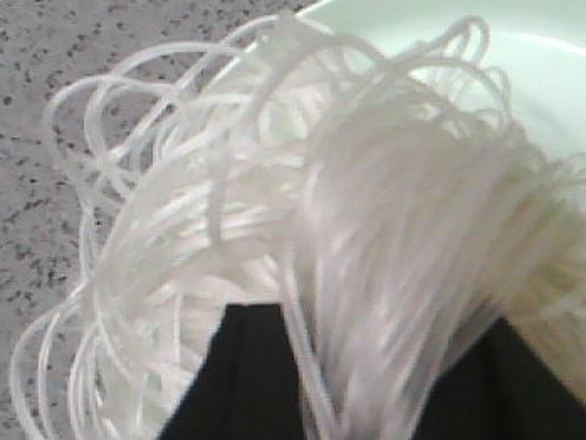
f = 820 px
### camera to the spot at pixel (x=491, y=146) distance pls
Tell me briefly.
The spot at pixel (x=491, y=146) sits 5.0 inches from the camera.

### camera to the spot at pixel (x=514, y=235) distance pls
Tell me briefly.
The spot at pixel (x=514, y=235) sits 4.7 inches from the camera.

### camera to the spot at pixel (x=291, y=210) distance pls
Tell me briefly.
The spot at pixel (x=291, y=210) sits 5.2 inches from the camera.

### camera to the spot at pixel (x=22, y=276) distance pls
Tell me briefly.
The spot at pixel (x=22, y=276) sits 9.7 inches from the camera.

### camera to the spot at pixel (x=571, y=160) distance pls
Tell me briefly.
The spot at pixel (x=571, y=160) sits 8.6 inches from the camera.

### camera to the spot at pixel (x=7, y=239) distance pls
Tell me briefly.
The spot at pixel (x=7, y=239) sits 9.8 inches from the camera.

